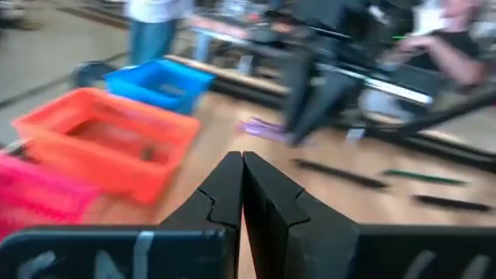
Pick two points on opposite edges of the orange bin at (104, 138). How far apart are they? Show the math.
Real span ≈ 15.4 cm
Edges: (24, 116), (179, 164)
Span in pixels = sqrt((179 - 24)^2 + (164 - 116)^2) = 162 px
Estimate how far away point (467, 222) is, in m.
0.404
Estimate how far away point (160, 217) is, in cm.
28.7
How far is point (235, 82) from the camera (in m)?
0.668
